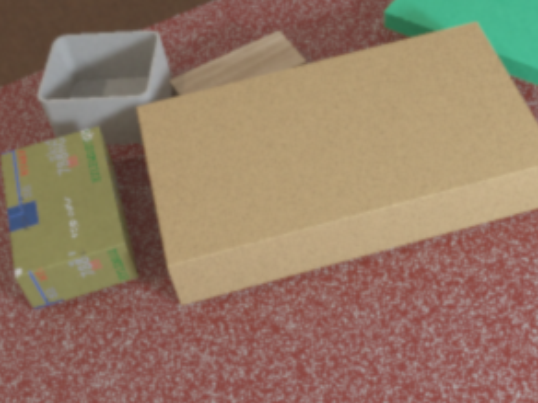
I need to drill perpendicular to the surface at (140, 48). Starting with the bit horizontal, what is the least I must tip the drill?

0 deg

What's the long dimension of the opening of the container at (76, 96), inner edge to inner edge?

0.07 m

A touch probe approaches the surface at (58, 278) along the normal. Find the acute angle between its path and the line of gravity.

90 deg

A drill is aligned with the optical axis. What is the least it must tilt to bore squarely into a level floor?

39 deg

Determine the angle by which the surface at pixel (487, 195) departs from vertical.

0 deg

